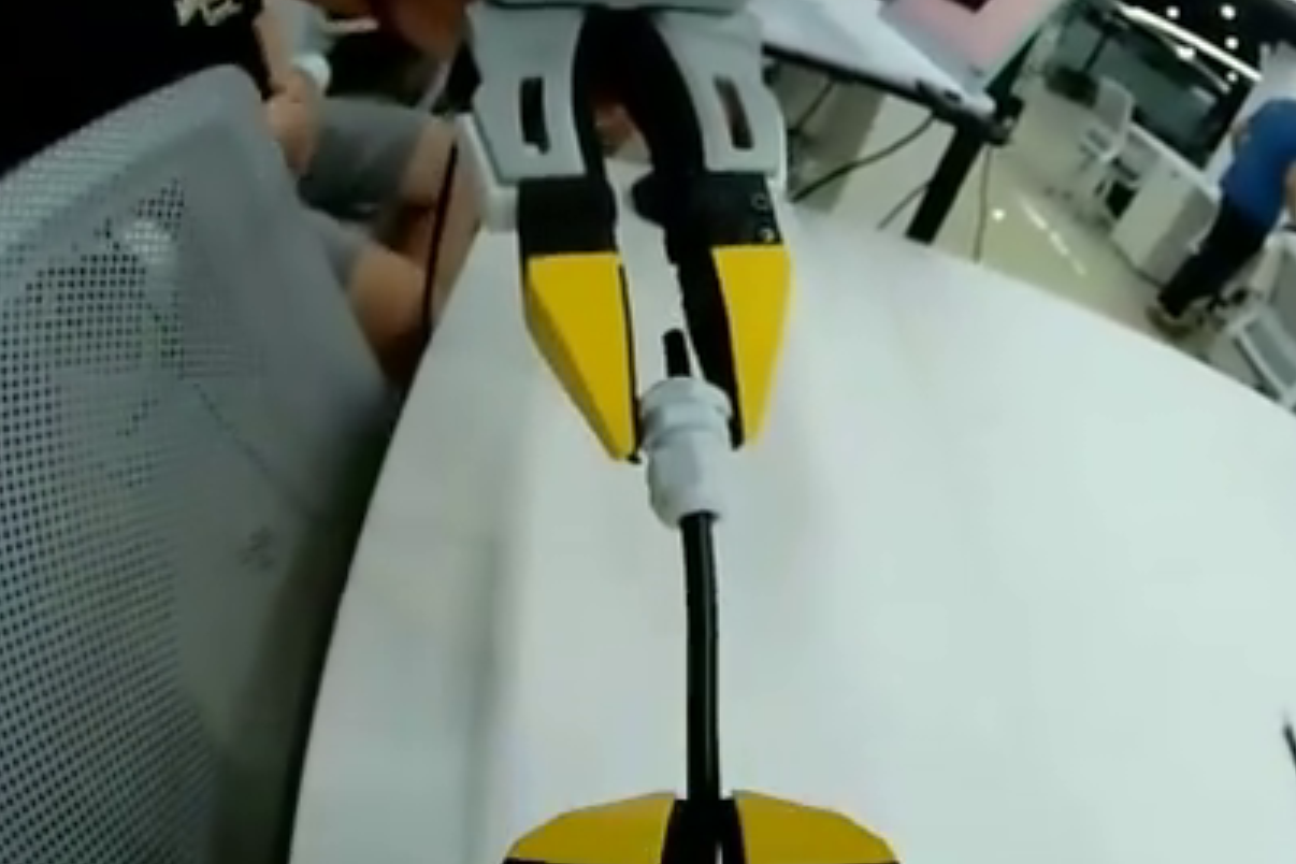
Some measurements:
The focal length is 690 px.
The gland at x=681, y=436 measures 19 mm across.
